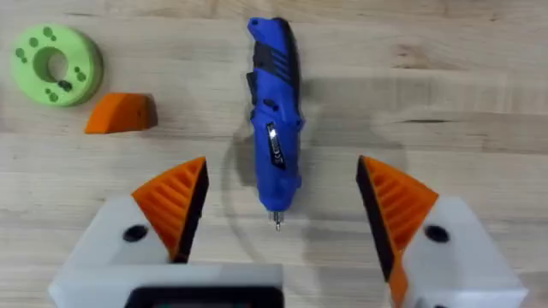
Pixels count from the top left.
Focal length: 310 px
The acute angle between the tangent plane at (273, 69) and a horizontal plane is 5 degrees.
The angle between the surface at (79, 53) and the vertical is 87 degrees.
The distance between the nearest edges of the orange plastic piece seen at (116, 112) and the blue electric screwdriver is 112mm.
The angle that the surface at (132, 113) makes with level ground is 88 degrees.
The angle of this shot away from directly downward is 7 degrees.
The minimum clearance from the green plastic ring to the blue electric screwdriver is 163mm.
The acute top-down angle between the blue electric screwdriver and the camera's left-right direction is 85 degrees.
